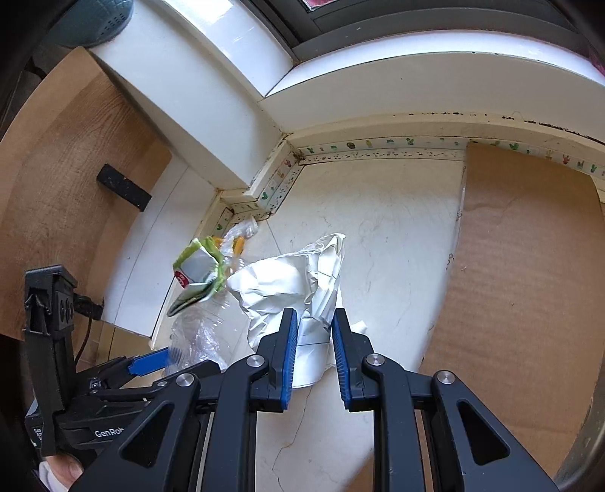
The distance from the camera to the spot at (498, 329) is 12.9 cm.
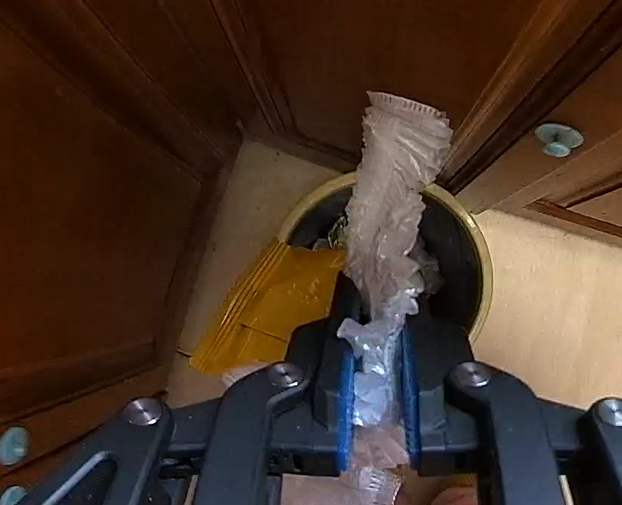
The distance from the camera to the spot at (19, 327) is 35.9 cm.
